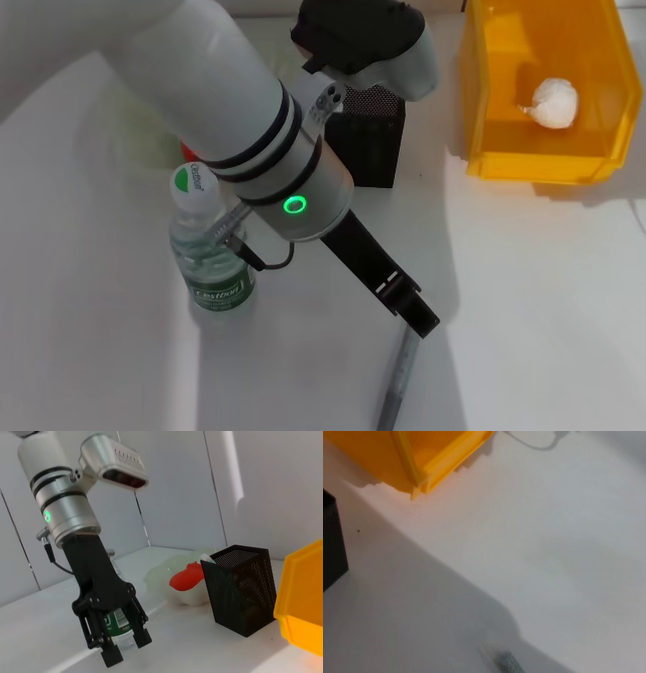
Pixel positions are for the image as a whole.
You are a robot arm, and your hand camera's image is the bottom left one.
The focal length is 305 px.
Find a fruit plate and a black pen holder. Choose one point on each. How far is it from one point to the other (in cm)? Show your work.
Fruit plate: pixel (164, 574), depth ≈ 66.5 cm
Black pen holder: pixel (243, 588), depth ≈ 42.1 cm
Difference across the image ≈ 10.9 cm
Depth difference = 66.5 - 42.1 = 24.4 cm
Straight-line distance = sqrt(difference across the image^2 + depth difference^2) = sqrt(10.9^2 + 24.4^2) = 26.7 cm
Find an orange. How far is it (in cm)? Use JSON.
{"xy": [188, 577], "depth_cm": 56.5}
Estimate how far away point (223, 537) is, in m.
0.797
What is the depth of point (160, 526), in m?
1.029
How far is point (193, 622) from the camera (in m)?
0.514
